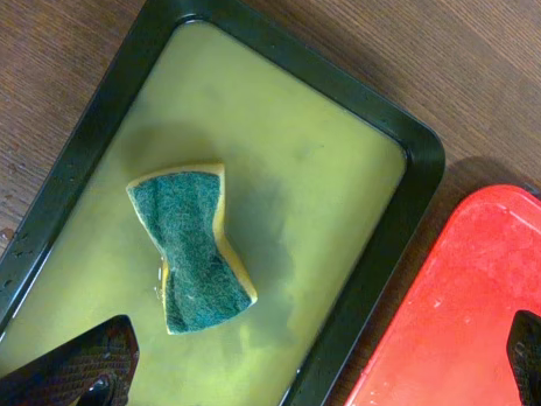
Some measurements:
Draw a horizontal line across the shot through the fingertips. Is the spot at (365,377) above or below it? below
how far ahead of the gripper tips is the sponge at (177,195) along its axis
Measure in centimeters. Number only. 11.6
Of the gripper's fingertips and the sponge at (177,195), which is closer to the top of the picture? the sponge at (177,195)
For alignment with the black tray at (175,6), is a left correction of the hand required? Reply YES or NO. YES
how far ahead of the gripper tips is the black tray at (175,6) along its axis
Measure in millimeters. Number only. 168
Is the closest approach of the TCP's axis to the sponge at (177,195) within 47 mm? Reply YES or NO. NO
